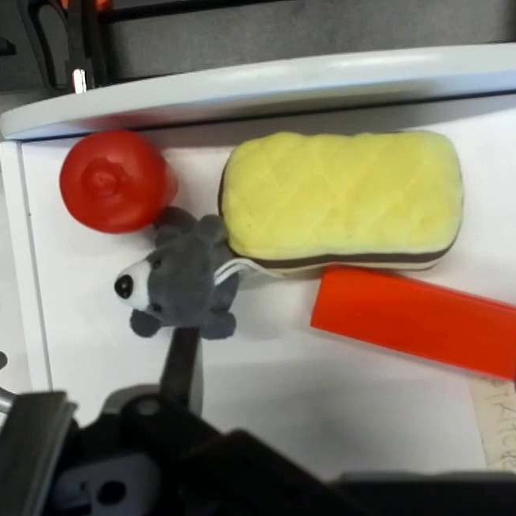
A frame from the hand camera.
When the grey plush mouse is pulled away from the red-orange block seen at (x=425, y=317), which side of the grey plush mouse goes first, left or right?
left

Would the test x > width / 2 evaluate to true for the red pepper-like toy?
no

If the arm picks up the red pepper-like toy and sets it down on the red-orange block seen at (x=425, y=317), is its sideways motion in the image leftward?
no

